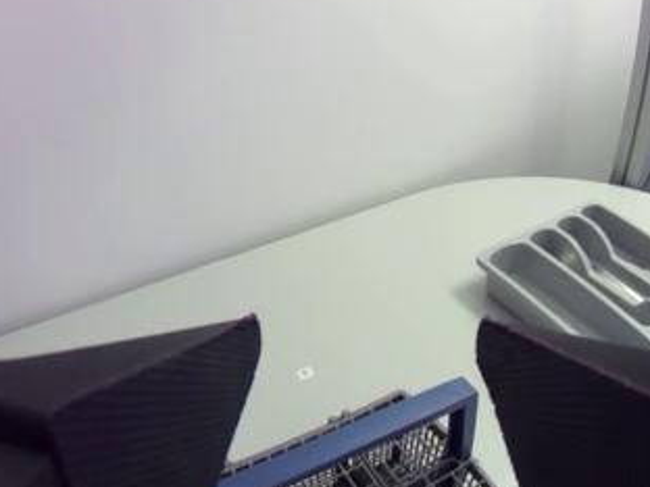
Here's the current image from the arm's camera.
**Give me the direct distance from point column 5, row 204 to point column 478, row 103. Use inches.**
32.5

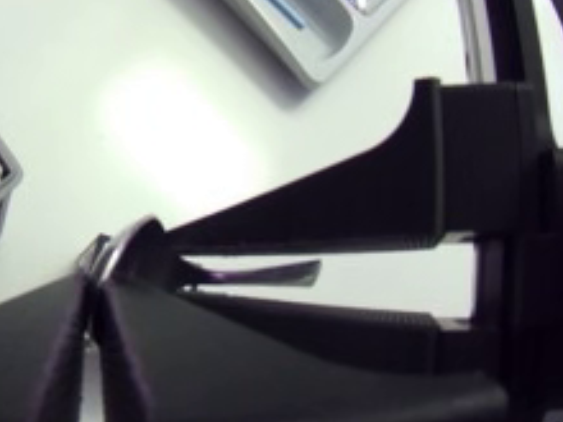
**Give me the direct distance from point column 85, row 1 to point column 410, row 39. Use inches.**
12.4

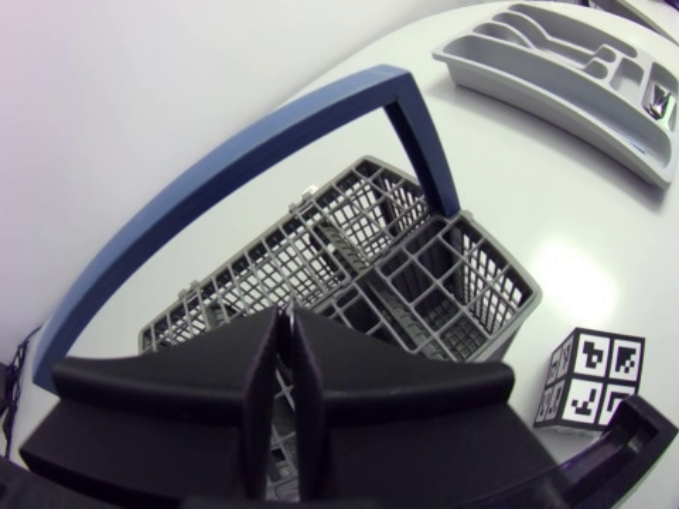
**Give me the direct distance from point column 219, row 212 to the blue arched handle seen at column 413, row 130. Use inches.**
15.5

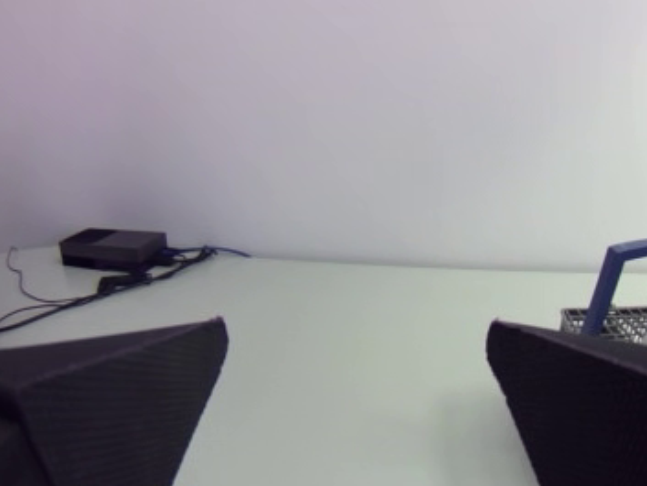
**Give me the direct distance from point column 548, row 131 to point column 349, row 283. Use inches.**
18.6

